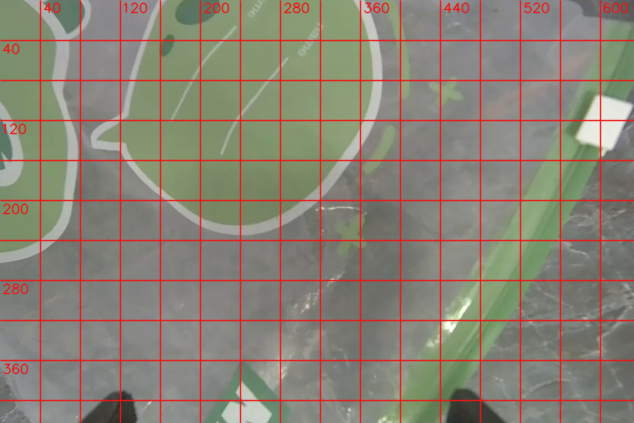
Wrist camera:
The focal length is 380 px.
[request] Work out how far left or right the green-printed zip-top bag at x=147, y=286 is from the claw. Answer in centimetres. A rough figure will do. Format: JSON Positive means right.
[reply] {"right_cm": -7}
